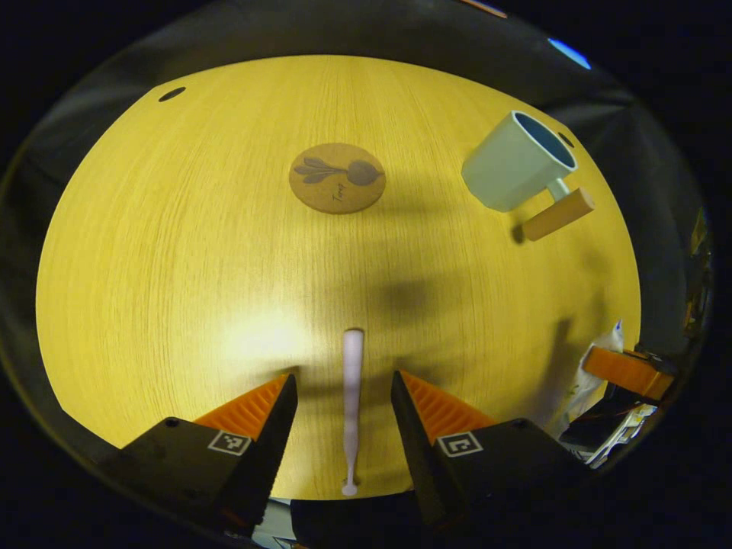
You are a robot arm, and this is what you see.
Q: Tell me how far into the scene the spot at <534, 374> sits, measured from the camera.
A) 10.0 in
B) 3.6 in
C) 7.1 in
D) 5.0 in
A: C
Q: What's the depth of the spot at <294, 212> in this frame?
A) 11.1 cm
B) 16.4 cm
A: B
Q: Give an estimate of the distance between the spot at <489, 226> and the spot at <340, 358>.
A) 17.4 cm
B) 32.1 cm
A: A
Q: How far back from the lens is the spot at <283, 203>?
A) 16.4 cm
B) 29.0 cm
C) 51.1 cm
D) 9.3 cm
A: A
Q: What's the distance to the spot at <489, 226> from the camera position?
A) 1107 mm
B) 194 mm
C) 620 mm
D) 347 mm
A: B
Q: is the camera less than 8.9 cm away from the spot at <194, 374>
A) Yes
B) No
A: B
